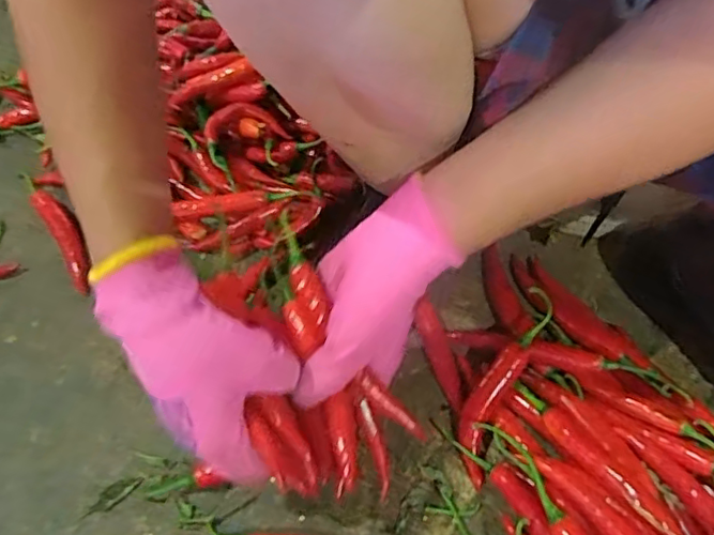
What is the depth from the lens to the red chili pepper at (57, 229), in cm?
59.7
